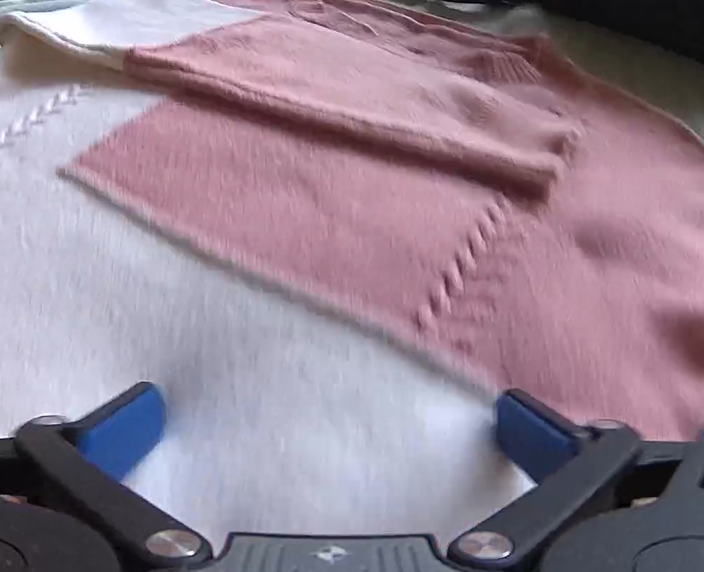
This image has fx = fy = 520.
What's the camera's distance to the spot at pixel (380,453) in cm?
13.9
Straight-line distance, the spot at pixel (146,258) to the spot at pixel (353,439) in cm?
9.8
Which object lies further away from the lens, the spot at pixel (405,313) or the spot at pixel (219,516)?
spot at pixel (405,313)
